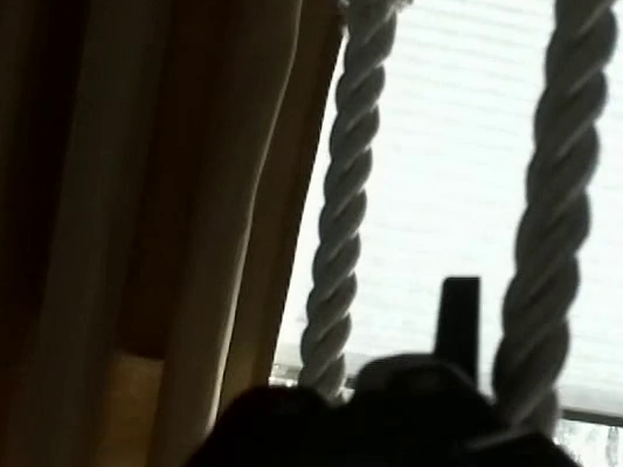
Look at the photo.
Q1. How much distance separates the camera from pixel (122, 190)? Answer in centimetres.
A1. About 91.4 centimetres

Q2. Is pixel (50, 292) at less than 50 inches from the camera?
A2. Yep

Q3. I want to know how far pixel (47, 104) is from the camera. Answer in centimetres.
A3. About 96.5 centimetres

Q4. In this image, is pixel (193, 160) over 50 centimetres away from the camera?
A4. Yep

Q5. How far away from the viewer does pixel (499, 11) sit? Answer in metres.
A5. About 1.093 metres

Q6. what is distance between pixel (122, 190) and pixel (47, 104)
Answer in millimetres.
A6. About 135 millimetres

